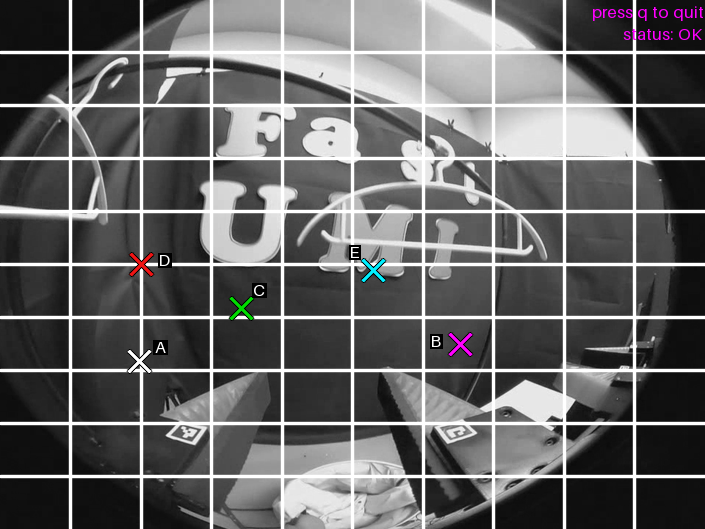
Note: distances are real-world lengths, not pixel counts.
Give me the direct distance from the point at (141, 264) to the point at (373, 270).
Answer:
Roughly 0.843 metres.
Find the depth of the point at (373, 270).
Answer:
The point at (373, 270) sits about 0.854 metres away.
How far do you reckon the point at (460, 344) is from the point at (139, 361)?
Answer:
My estimate is 1.429 metres.
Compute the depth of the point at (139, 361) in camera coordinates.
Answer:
Estimated at 0.500 metres.
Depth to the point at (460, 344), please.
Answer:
1.062 metres or so.
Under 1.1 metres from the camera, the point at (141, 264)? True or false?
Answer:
true
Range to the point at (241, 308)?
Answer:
Close to 0.702 metres.
